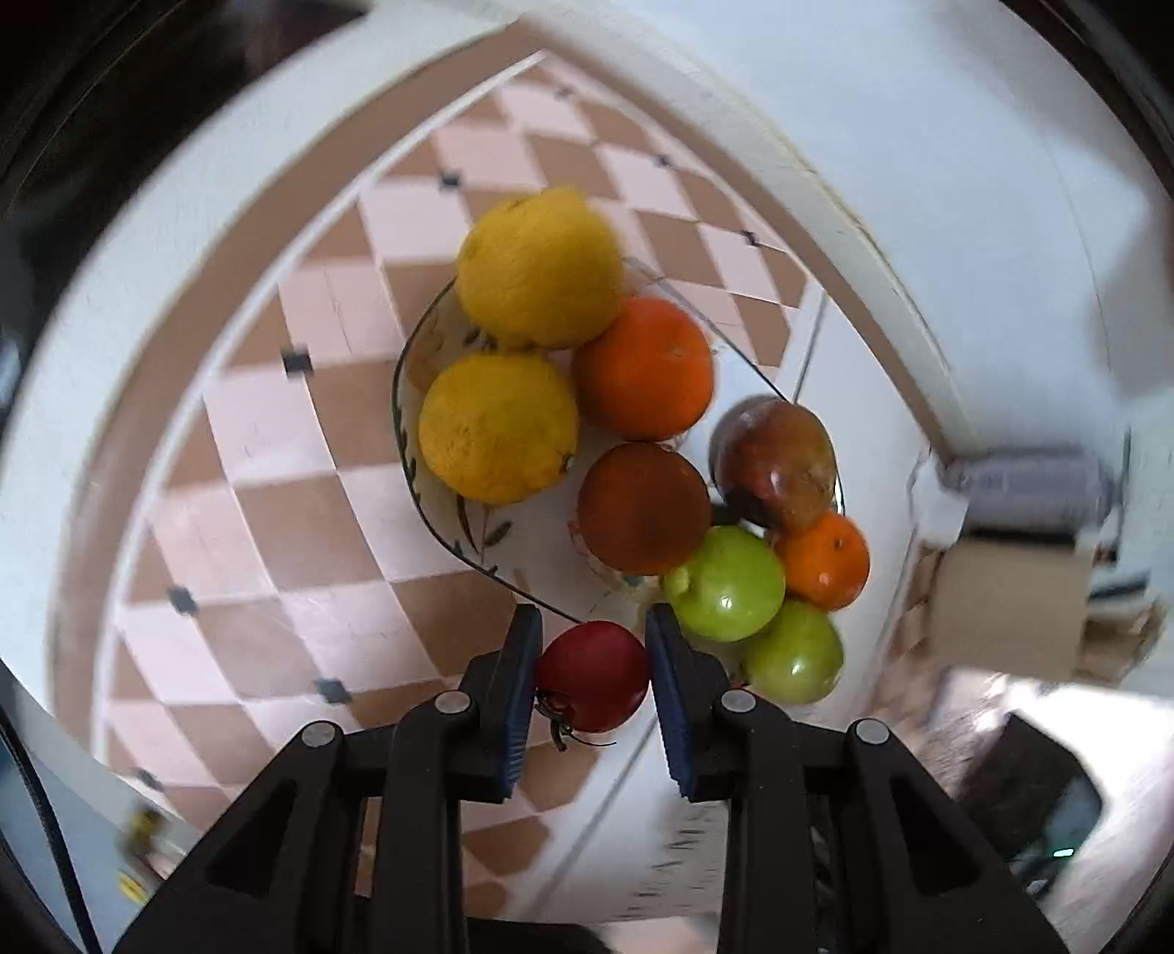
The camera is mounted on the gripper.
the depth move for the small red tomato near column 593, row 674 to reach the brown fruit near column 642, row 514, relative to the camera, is farther
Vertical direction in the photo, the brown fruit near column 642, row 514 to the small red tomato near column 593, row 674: down.
